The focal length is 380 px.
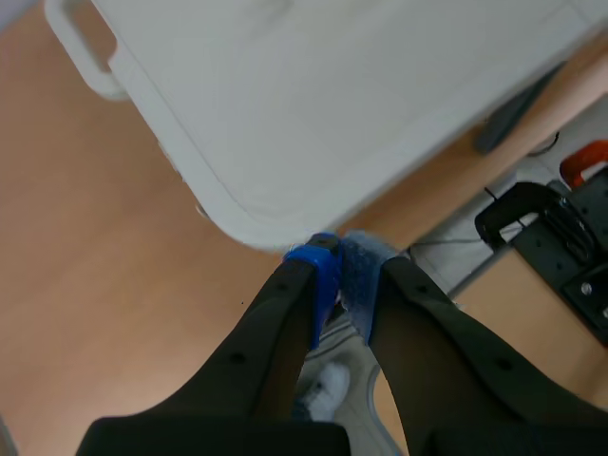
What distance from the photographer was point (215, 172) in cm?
26.7

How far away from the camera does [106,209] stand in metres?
0.558

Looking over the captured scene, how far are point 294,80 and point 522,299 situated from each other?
0.337m

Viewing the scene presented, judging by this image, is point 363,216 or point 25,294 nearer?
point 363,216

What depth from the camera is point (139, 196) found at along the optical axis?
55.2cm

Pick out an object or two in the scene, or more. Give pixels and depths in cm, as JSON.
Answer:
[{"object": "bench", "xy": [286, 142], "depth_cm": 26.1}]

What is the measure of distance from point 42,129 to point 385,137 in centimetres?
60.3

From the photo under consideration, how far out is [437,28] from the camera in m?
0.252

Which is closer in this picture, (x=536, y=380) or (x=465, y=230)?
(x=536, y=380)

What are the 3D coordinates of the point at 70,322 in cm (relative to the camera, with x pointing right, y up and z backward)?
(-34.1, -12.6, -53.4)

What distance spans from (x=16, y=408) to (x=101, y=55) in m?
0.510

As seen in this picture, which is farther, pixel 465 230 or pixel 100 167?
pixel 465 230

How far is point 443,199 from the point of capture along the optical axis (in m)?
0.456

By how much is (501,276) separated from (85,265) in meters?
0.561

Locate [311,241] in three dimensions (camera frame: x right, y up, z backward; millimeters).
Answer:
(1, -2, -121)

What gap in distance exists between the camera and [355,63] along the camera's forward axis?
0.260m

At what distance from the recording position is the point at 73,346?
1.731 feet

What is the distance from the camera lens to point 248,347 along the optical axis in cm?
7.1
